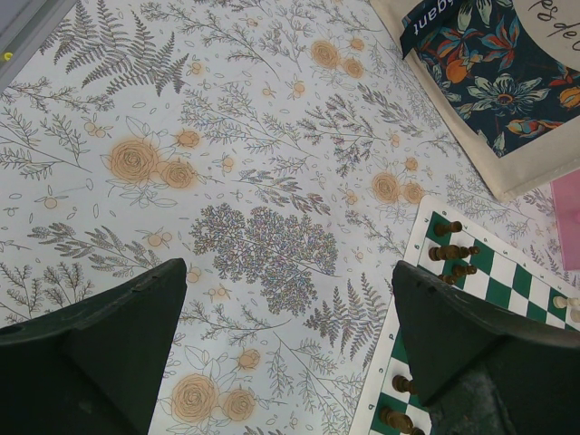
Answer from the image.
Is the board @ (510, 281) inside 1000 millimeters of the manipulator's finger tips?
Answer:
yes
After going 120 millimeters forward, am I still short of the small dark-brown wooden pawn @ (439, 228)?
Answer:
yes
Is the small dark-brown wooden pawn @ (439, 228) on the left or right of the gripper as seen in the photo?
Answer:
Measured against the claw, the small dark-brown wooden pawn @ (439, 228) lies right.
